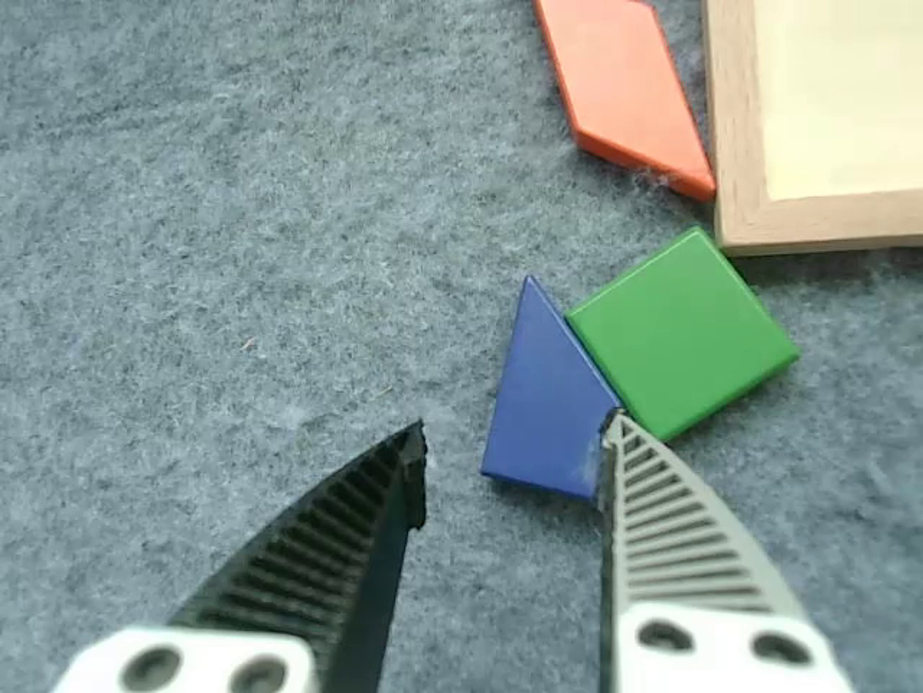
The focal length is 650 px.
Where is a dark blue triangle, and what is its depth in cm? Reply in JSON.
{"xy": [541, 390], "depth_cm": 14.2}
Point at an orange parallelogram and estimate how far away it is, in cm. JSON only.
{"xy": [623, 87], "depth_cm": 15.0}
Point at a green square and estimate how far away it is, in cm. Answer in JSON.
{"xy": [678, 332], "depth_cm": 13.7}
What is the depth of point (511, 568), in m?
0.15
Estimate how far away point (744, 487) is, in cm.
13.8
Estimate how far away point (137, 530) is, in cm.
17.2
